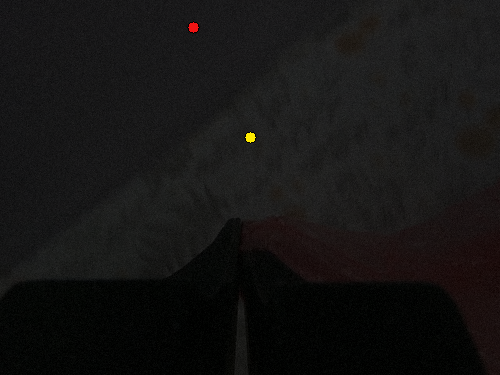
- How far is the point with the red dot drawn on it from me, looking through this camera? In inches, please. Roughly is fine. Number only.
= 13
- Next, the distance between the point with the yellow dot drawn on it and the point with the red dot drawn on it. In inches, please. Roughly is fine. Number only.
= 6
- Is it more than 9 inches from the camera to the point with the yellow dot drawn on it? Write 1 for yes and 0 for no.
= 1
